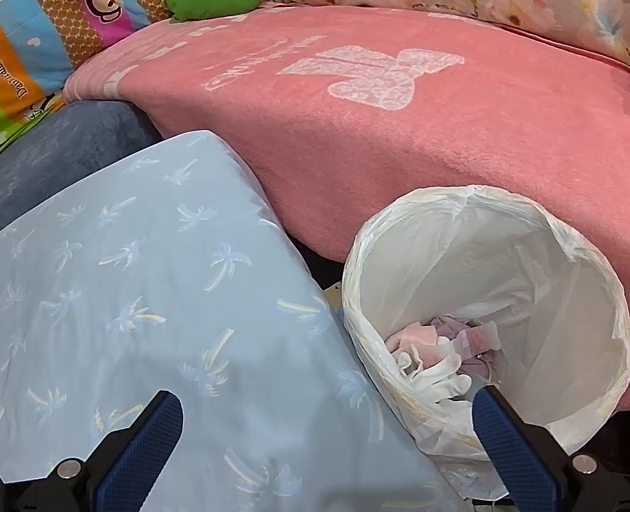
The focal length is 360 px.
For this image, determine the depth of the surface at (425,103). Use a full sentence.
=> The surface at (425,103) lies at roughly 0.393 m from the camera.
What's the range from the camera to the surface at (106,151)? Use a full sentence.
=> In this image, the depth of the surface at (106,151) is roughly 0.664 m.
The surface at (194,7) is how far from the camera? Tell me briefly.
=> The depth at the surface at (194,7) is 0.934 m.
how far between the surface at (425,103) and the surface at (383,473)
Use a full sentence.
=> The Euclidean distance from the surface at (425,103) to the surface at (383,473) measures 0.392 m.
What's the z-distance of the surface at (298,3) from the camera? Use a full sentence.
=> The range from the camera to the surface at (298,3) is 0.984 m.
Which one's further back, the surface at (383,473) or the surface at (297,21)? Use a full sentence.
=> Out of the surface at (383,473) and the surface at (297,21), the one further from the camera is the surface at (297,21).
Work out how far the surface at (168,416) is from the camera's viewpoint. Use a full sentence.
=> Relative to the camera, the surface at (168,416) sits at a depth of 0.096 m.
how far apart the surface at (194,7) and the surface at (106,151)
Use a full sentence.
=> distance from the surface at (194,7) to the surface at (106,151) is roughly 0.664 m
